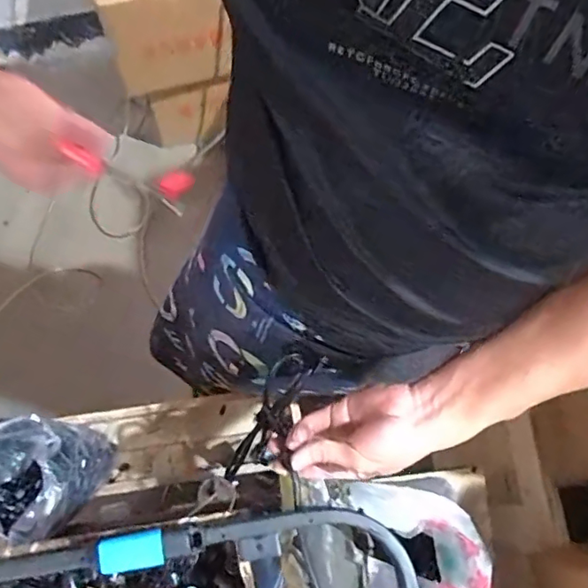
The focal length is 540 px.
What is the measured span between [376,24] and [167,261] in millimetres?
1425

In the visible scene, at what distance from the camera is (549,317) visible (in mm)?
404

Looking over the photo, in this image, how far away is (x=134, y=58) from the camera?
1.295m

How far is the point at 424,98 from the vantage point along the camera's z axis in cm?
27.2

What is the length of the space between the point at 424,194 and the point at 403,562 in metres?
0.329

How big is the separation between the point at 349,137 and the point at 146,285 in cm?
135.7

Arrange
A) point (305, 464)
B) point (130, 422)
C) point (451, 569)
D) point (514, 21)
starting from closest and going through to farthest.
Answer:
point (514, 21), point (305, 464), point (451, 569), point (130, 422)

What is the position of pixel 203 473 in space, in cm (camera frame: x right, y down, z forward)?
(-14.2, 28.2, 81.0)

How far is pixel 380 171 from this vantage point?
31.0 centimetres

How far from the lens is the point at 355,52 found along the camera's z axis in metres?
0.263

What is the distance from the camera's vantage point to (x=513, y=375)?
1.342 ft

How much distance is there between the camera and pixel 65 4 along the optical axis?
3.976 ft

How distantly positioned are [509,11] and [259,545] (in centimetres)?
41.8

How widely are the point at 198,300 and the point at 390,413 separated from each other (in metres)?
0.289

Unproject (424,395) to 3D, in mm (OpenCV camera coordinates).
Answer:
(109, 87, 453)

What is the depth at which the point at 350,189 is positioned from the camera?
322 mm

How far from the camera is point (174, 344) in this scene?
0.911 m

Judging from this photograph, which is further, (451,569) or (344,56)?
(451,569)

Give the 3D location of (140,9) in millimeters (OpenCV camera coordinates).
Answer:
(-335, -602, 1257)

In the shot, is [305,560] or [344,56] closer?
[344,56]

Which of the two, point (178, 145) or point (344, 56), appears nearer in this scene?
point (344, 56)

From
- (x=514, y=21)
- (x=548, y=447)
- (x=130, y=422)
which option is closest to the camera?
(x=514, y=21)

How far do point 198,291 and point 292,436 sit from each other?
0.236 metres
